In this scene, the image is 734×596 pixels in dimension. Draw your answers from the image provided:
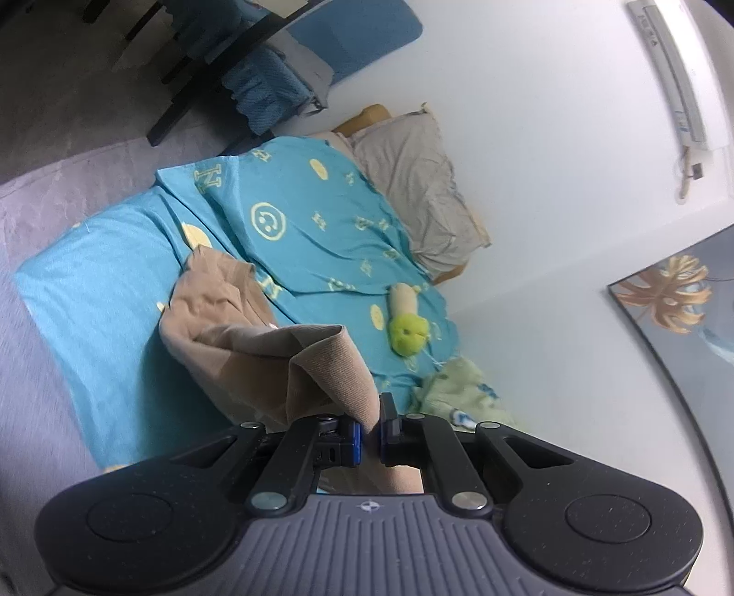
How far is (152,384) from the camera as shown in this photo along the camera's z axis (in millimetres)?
277

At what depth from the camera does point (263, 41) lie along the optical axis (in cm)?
63.9

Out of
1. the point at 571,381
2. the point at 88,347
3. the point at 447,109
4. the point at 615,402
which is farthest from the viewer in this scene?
the point at 447,109

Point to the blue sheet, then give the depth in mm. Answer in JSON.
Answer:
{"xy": [113, 284], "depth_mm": 273}

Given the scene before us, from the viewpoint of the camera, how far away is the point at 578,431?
0.90 m

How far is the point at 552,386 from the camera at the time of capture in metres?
1.10

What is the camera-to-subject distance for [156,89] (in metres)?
0.85

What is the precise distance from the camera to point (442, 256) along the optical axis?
1386 millimetres

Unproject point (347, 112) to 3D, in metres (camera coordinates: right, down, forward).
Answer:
(-0.097, -0.895, 1.285)

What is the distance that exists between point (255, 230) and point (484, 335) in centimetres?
126.4

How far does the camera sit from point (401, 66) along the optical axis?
1.15m

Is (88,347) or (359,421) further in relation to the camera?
(88,347)

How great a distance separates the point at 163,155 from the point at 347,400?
3.683 feet

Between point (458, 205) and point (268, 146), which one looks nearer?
point (268, 146)

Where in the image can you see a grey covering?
[28,324]

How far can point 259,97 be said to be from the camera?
3.088 feet

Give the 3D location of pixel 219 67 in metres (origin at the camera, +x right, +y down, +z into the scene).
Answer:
(-0.409, -0.684, 0.671)

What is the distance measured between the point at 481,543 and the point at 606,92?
179.4cm

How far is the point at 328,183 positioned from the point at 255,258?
0.46m
